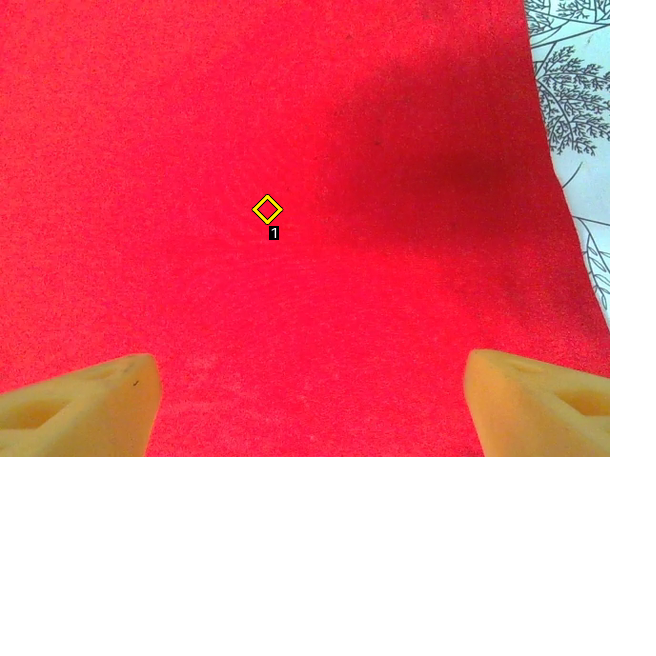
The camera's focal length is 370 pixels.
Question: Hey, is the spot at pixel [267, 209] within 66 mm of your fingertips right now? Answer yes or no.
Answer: no

